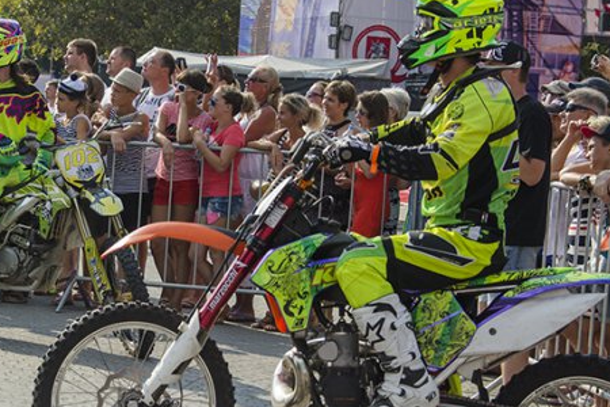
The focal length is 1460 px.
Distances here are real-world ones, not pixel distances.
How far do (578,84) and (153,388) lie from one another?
5388mm

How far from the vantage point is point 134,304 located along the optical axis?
587cm

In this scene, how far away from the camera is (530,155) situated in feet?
26.3

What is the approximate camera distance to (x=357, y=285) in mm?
5611

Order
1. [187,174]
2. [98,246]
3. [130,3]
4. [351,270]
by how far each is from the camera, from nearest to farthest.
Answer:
[351,270], [98,246], [187,174], [130,3]

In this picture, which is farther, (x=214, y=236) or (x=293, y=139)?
(x=293, y=139)

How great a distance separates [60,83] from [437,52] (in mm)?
6856

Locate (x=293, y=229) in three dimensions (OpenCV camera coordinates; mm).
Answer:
(-46, 104, 5761)

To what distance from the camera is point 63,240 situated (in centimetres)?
1030

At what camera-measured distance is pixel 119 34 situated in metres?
55.0

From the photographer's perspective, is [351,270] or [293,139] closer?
[351,270]

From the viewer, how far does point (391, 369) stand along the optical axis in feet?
18.5

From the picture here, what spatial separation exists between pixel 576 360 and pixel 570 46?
27.7 metres

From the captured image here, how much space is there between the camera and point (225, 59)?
33.5 meters

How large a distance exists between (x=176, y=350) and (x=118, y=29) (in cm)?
5017

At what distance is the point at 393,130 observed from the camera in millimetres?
6148

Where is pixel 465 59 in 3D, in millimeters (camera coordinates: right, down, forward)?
(650, -585, 5952)

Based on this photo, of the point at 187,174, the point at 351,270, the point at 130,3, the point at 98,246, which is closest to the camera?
the point at 351,270

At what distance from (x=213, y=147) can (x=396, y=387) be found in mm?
6360

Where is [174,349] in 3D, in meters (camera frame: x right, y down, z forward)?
(-0.52, 0.58, 5.76)

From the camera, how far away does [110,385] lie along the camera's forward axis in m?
5.92

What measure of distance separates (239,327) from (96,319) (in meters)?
5.88

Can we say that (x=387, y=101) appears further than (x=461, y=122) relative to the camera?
Yes
